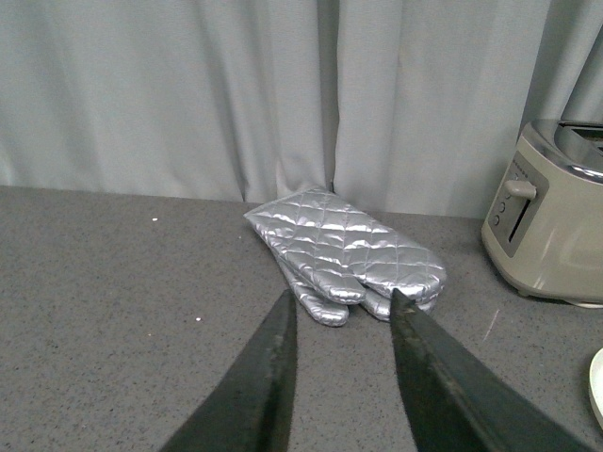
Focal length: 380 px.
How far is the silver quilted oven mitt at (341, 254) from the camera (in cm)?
51.7
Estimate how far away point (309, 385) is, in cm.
36.9
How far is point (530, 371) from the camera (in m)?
0.40
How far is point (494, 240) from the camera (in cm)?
51.2
